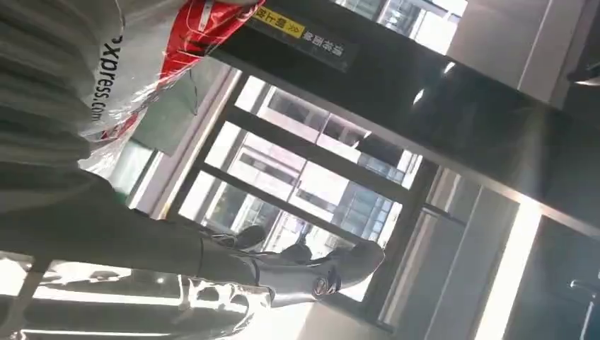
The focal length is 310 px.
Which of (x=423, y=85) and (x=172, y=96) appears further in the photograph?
(x=172, y=96)

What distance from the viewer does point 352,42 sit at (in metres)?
0.412

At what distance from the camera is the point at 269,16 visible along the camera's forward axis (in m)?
0.411

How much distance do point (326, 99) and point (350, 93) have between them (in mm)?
33

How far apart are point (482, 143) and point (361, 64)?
0.195 m

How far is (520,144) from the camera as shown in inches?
16.33

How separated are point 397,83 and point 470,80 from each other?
0.349 feet

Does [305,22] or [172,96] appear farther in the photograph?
[172,96]

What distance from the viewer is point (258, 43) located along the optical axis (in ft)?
1.345

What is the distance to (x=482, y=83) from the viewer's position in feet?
1.389

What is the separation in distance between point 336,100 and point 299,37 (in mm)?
100

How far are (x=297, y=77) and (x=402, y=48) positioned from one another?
15.1 cm

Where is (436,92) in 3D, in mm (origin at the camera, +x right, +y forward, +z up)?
(186, 414, 109)

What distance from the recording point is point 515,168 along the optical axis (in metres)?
0.412

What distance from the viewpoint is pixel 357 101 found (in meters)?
0.403

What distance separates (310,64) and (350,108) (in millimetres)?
80

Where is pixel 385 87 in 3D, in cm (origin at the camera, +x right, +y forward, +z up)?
(11.4, 40.8, 11.3)

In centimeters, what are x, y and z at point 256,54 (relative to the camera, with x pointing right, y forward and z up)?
(-5.9, 41.0, 15.9)

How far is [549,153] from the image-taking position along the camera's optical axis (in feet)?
1.367

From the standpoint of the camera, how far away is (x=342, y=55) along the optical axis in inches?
16.08

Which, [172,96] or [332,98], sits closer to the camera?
[332,98]
